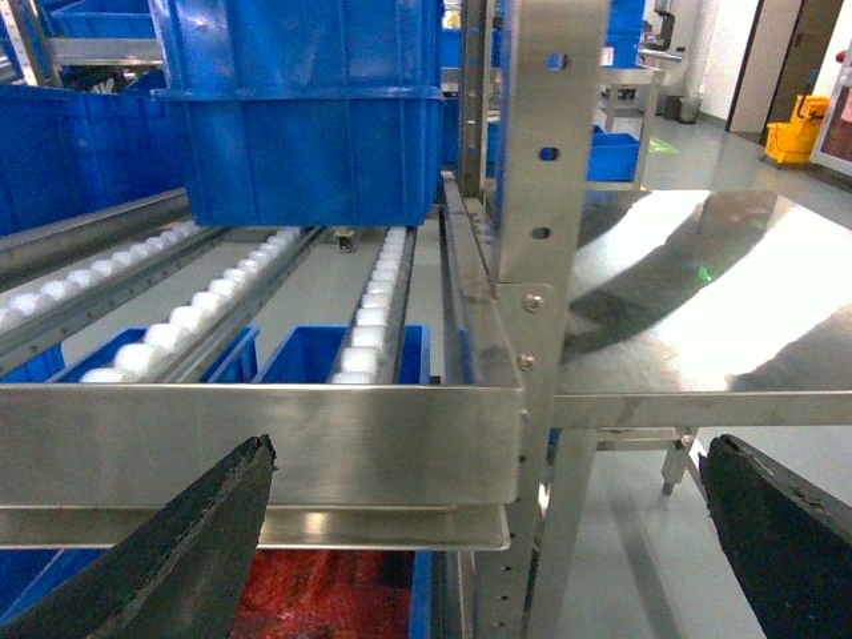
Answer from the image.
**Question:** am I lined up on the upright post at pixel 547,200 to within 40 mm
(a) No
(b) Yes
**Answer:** (a)

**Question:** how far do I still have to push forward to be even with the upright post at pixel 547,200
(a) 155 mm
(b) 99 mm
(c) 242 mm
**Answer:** (c)

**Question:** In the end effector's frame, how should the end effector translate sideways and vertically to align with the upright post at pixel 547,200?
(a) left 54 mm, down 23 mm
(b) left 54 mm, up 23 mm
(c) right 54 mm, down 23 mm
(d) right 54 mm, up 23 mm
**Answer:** (c)

